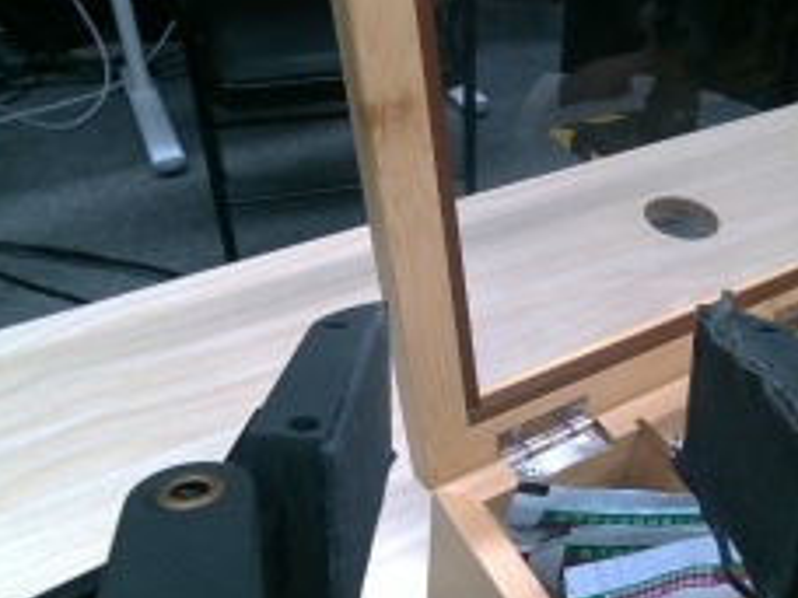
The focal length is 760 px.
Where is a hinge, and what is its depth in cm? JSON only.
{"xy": [547, 442], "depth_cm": 26.4}
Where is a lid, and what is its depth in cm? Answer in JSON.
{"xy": [547, 278], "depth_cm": 25.5}
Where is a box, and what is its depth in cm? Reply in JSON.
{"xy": [733, 180], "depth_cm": 28.6}
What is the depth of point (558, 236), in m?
0.252
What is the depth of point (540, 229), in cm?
24.6
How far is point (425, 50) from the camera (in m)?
0.197
